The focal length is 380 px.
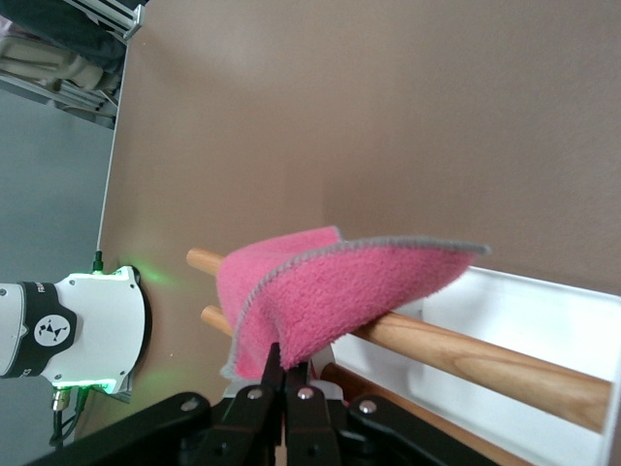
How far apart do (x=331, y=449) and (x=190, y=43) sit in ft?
2.176

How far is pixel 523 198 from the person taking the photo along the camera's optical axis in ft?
0.804

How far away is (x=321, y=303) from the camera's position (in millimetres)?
168

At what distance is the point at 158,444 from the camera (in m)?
0.098

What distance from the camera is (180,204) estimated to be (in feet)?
1.761

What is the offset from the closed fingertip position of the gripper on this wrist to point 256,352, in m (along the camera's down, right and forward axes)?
(0.001, -0.021, 0.041)

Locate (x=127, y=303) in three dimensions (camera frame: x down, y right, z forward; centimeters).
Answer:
(9.4, -26.3, 52.8)

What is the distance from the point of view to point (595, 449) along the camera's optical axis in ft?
0.643

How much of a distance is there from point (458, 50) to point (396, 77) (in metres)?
0.054

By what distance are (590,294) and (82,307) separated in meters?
0.541

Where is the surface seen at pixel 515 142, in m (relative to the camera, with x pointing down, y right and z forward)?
(-0.065, 0.137, 0.254)

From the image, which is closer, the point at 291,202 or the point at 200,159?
the point at 291,202

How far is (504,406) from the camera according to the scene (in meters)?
0.226

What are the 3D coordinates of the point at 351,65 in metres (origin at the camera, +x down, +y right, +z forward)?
(-0.167, 0.037, 0.365)

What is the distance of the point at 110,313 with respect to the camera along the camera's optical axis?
19.98 inches

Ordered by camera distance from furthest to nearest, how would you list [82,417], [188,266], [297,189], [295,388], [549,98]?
[82,417], [188,266], [297,189], [549,98], [295,388]

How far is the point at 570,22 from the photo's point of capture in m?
0.244

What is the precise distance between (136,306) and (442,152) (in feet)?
1.503

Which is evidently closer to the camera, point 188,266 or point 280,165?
point 280,165

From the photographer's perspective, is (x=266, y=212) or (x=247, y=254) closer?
(x=247, y=254)

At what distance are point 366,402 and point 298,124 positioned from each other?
33.6cm

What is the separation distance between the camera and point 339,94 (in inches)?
14.53

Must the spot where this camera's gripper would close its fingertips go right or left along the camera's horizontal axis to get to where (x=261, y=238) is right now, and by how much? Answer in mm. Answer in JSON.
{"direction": "left", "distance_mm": 46}

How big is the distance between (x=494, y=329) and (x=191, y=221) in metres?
0.399

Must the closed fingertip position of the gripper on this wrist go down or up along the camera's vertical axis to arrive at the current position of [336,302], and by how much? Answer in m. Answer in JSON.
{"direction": "up", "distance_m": 0.033}

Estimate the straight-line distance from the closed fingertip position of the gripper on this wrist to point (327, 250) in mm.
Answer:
59

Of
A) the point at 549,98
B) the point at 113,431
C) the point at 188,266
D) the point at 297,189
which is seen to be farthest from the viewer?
the point at 188,266
